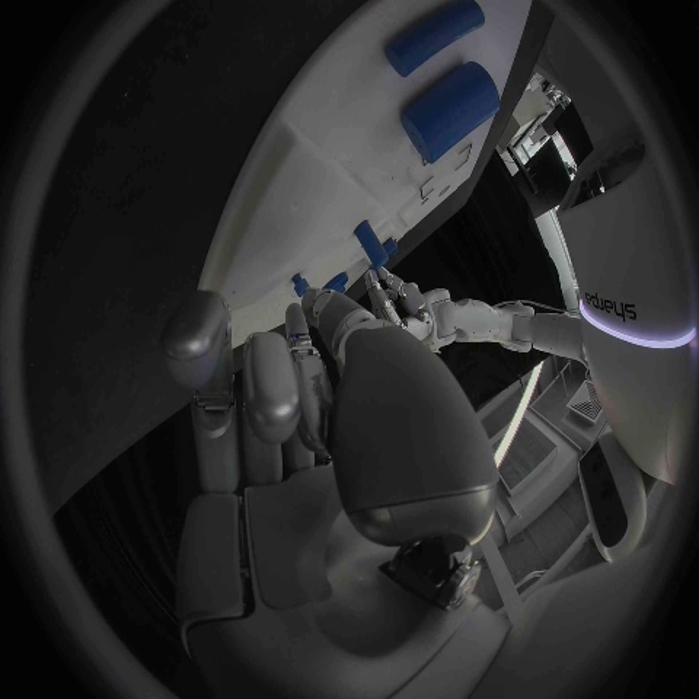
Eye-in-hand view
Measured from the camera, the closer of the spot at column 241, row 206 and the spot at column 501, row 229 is the spot at column 241, row 206.
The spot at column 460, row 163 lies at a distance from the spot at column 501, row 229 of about 144.8 centimetres.
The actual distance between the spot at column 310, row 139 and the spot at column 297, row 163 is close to 2.0 centimetres.
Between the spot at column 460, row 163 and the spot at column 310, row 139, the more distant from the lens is the spot at column 460, row 163.
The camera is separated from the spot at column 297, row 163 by 7.1 centimetres.
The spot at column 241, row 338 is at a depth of 23.1 centimetres.
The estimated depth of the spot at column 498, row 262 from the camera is 116.0 centimetres.
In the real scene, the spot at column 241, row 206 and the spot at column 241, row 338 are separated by 17.9 centimetres, point to point.
